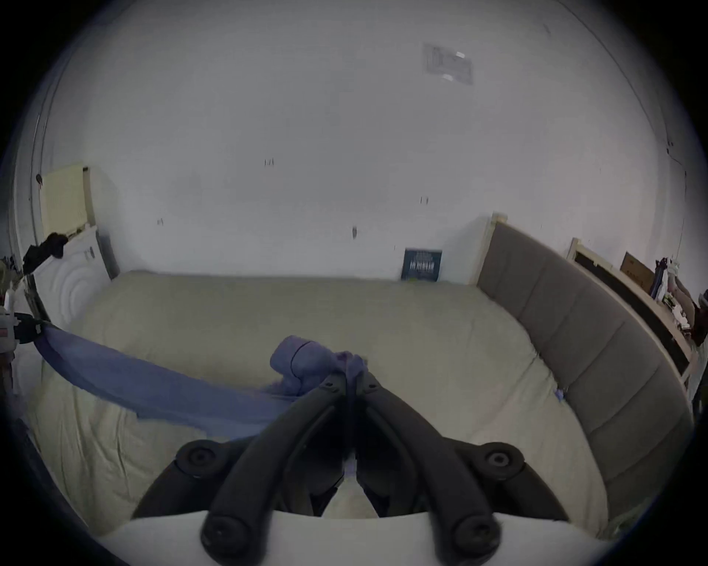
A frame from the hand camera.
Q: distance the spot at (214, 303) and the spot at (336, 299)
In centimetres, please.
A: 44.4 centimetres
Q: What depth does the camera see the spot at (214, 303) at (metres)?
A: 0.640 metres
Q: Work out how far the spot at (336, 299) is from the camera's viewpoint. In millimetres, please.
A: 722 millimetres
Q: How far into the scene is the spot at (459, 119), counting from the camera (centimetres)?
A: 59.2 centimetres
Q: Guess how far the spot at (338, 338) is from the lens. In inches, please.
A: 21.8 inches
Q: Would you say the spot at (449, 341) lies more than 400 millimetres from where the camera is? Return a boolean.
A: True
